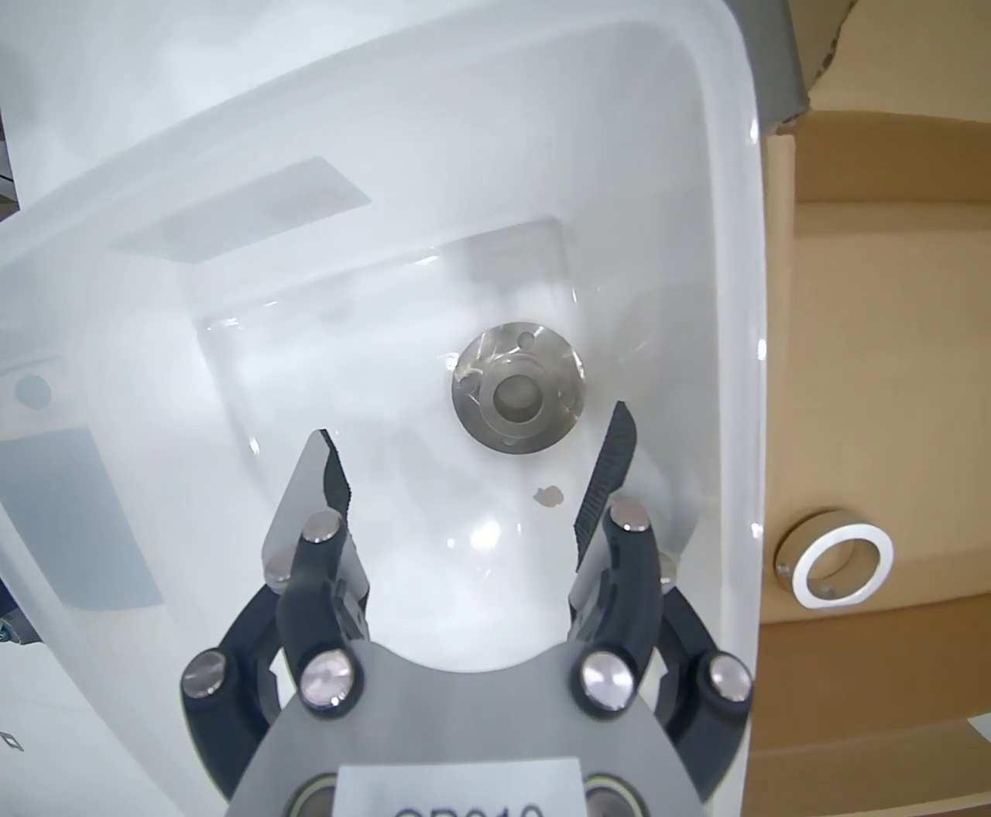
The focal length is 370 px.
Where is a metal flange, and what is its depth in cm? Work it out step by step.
Pixel: (518, 394)
Opposite edges: (451, 387), (584, 387)
Apparent span = 584 - 451 = 133 px
Physical span ~ 6.1 cm
Distance from the camera = focal length * physical span / apparent span = 370 * 6.1 / 133 = 17.0 cm
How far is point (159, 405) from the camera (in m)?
0.192
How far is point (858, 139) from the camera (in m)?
0.083
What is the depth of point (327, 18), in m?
0.135
